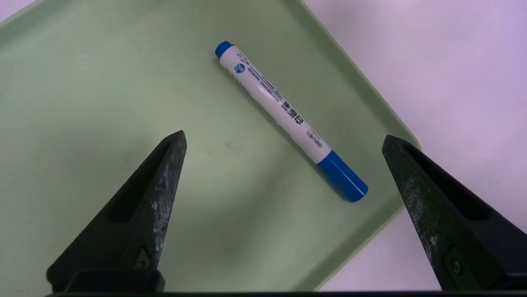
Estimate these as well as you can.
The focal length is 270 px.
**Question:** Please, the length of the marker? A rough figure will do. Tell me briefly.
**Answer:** It's about 15 centimetres long.

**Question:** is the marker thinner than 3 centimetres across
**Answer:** Yes

